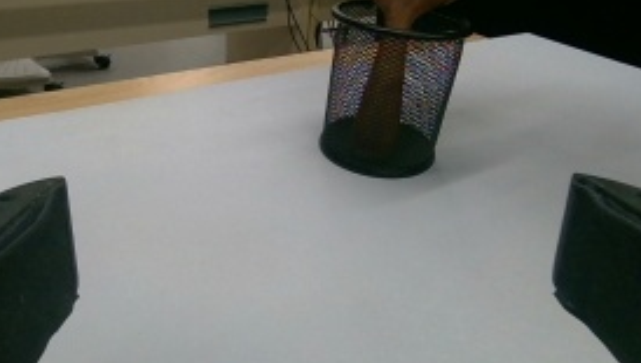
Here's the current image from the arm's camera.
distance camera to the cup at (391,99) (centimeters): 32.0
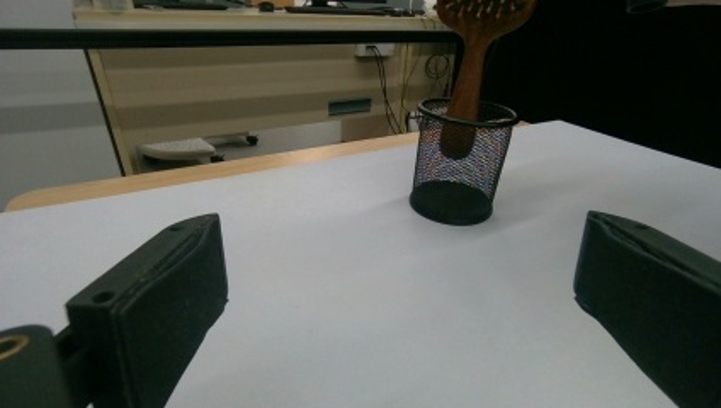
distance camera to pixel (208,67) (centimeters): 126.3
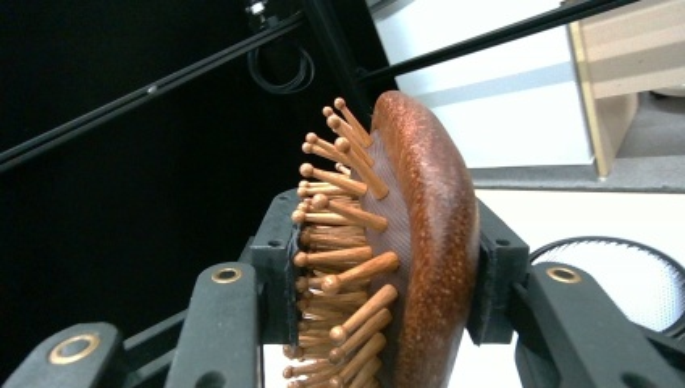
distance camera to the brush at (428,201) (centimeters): 7.0
